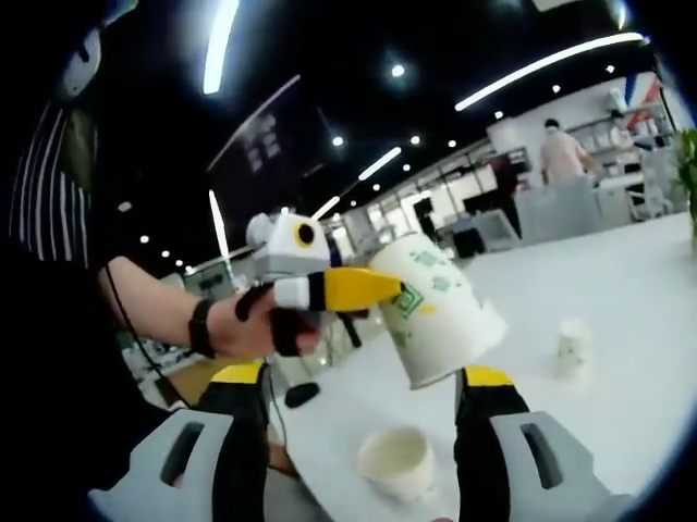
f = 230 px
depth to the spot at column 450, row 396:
13in.
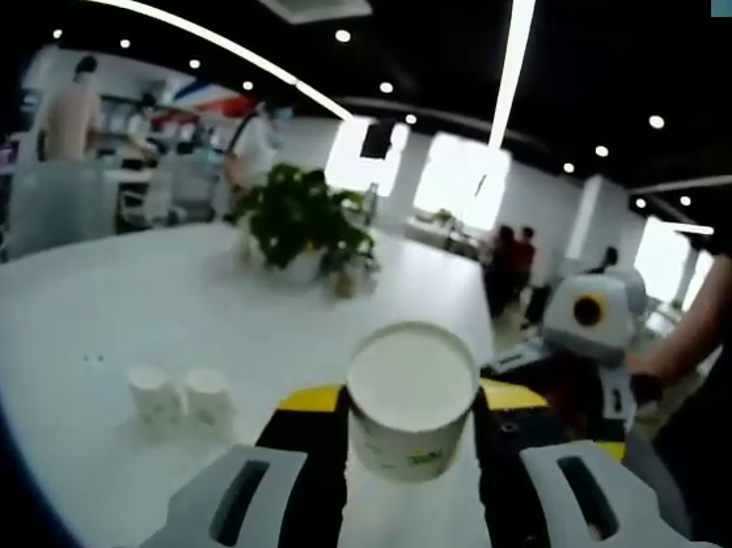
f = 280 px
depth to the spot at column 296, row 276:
29in.
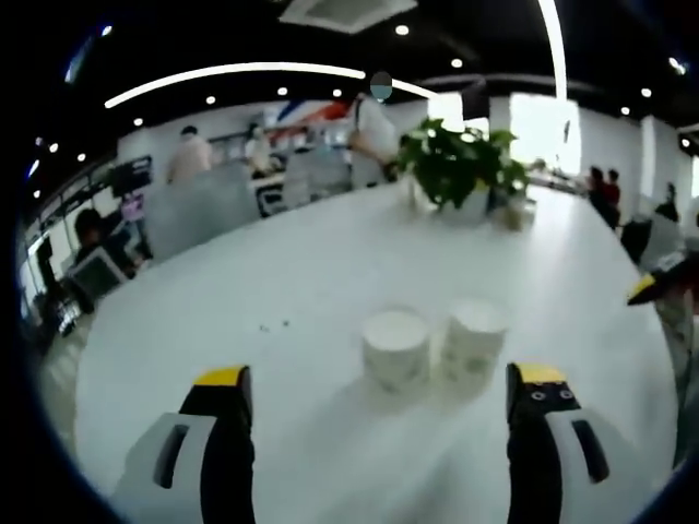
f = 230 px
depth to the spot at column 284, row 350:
10in.
